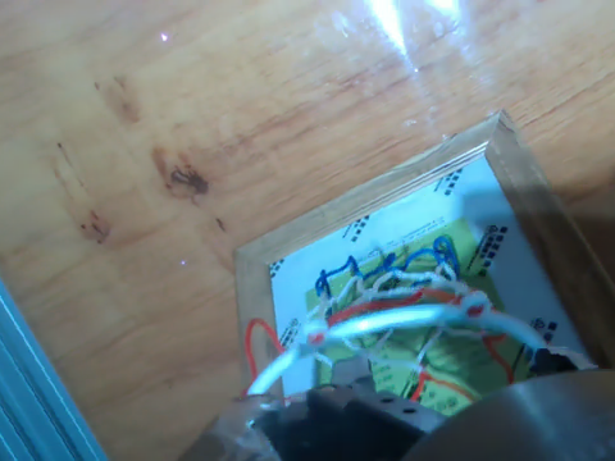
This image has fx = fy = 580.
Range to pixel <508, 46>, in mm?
459
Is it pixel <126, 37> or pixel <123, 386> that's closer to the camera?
pixel <126, 37>
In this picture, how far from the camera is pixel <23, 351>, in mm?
638
